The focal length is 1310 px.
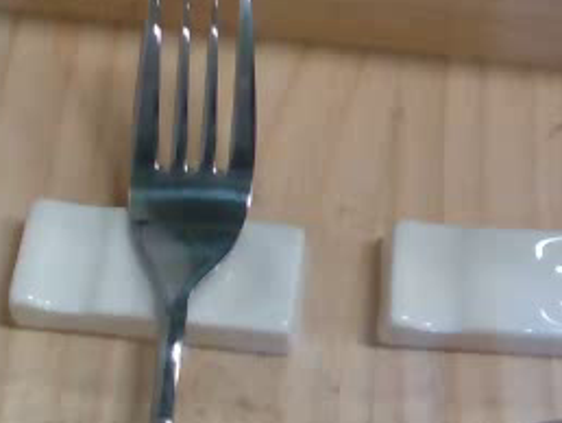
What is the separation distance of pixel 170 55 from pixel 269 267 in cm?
7.4

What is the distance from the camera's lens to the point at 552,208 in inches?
15.12

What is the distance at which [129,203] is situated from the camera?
1.178 ft

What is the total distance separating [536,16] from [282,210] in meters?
0.093

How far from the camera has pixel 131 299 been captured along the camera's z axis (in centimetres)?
35.8

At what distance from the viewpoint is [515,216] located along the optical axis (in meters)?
0.383

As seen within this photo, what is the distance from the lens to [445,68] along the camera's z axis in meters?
0.402

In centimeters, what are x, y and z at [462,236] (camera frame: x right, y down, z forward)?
(5.1, 0.7, 36.5)

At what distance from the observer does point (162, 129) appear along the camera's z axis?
379 mm

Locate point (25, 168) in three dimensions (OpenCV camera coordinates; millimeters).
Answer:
(-73, -12, 390)

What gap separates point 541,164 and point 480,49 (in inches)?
1.58

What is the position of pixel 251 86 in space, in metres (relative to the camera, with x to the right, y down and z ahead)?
(-0.008, -0.035, 0.372)

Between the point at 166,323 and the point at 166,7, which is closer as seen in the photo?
the point at 166,323

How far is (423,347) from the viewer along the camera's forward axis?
1.199 ft

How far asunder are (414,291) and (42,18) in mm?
143

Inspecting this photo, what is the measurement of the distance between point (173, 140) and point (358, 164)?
5.8 cm

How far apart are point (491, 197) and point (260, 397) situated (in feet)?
0.295

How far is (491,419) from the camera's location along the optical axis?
1.177 feet

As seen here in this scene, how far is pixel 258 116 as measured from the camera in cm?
39.6
